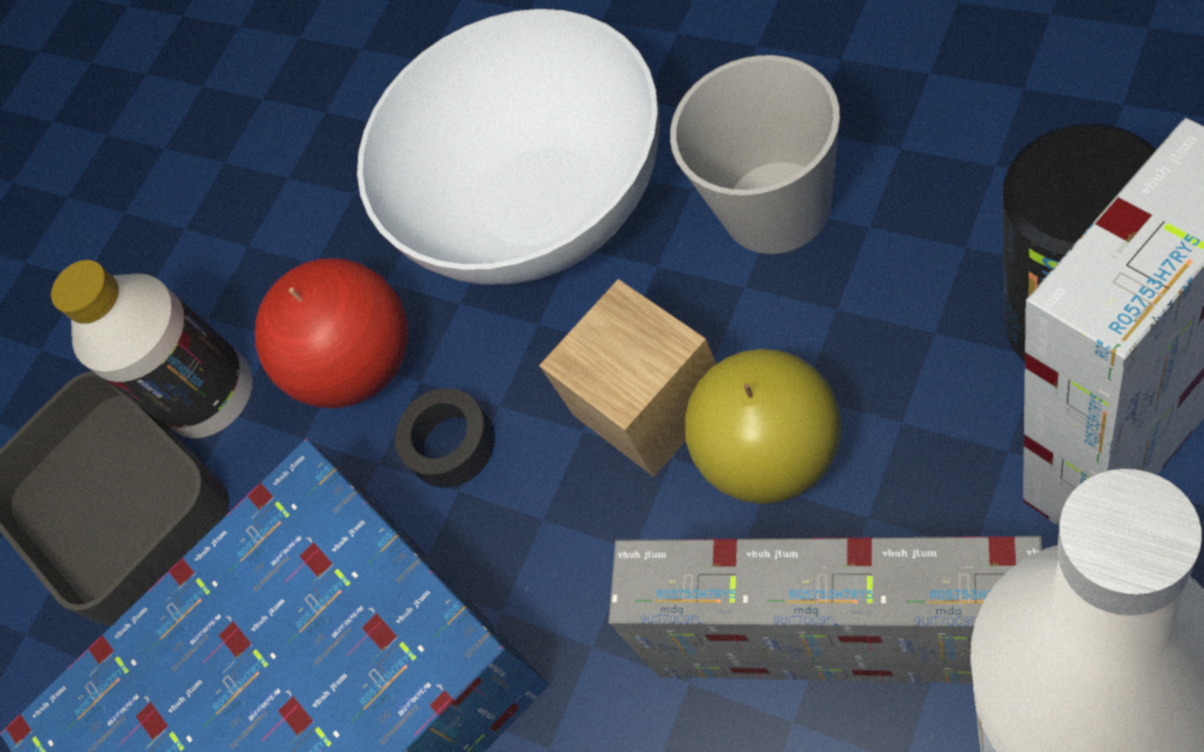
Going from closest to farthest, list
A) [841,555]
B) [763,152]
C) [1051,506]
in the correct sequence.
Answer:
[841,555], [1051,506], [763,152]

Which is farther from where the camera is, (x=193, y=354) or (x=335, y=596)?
(x=193, y=354)

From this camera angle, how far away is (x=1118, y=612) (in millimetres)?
309

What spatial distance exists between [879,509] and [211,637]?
0.322 metres

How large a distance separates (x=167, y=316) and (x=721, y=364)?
11.51 inches

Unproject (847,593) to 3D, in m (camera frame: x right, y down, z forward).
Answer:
(0.097, 0.086, 0.525)

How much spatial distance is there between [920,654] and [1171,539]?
0.265 m

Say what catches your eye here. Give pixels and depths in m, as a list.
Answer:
- box (809, 605): 0.527 m

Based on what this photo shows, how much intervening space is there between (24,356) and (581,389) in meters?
0.397

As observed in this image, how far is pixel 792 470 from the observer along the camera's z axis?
1.976 feet

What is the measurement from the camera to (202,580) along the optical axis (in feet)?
2.097

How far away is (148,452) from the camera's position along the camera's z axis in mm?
763

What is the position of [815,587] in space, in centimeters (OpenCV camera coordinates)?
(8.6, 8.4, 53.0)

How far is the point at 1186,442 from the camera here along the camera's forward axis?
60.9 centimetres

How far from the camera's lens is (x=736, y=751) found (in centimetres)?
60.1

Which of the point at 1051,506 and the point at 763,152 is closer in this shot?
the point at 1051,506

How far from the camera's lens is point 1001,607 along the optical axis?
39.7 cm

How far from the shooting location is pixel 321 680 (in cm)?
59.9
